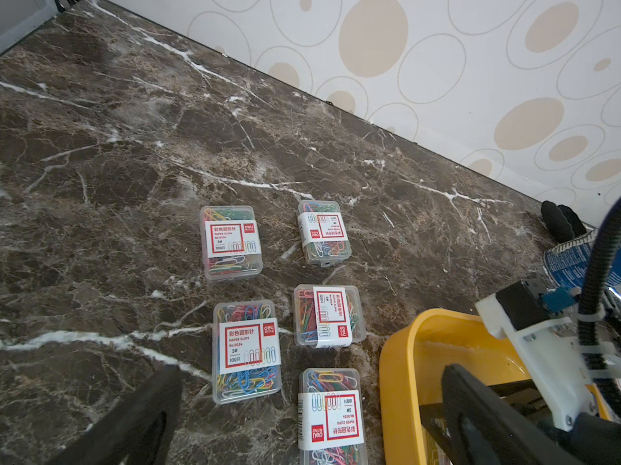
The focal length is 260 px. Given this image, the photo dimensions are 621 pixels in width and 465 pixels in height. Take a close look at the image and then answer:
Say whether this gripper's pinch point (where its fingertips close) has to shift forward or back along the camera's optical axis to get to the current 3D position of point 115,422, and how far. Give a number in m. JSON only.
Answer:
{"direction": "back", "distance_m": 0.028}

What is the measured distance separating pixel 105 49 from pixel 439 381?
54.3 centimetres

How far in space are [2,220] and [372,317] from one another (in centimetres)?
34.4

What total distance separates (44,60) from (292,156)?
0.959 feet

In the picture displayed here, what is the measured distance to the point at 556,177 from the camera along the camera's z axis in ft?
1.88

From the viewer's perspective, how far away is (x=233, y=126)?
0.35 metres

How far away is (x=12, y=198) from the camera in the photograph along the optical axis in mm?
218

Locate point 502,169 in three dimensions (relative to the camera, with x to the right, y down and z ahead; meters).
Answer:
(0.420, -0.129, 0.573)

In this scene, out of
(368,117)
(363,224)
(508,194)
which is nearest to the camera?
(363,224)

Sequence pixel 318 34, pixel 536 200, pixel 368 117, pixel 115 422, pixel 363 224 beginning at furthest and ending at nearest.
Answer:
1. pixel 536 200
2. pixel 368 117
3. pixel 318 34
4. pixel 363 224
5. pixel 115 422

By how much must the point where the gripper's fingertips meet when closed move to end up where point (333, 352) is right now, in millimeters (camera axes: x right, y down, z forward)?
(24, 62, 165)

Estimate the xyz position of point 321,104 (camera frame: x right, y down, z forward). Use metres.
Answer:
(0.019, -0.204, 0.442)

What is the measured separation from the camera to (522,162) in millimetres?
555

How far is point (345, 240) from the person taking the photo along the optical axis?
0.30 m

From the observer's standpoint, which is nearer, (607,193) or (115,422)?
(115,422)

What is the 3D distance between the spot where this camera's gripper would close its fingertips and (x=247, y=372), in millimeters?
130

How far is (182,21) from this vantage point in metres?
0.41

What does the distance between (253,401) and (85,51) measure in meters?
0.42

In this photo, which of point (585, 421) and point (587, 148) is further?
point (587, 148)

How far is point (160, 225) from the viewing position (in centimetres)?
25.3

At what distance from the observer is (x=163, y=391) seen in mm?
83

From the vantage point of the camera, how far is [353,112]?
49.8 cm

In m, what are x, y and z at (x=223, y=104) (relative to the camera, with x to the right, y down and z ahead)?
(-0.120, -0.166, 0.359)

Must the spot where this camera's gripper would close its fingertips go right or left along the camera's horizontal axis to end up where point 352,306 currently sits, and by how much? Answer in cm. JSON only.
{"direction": "right", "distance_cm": 4.3}

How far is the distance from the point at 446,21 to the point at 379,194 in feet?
0.83

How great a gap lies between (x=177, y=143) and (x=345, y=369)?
291 mm
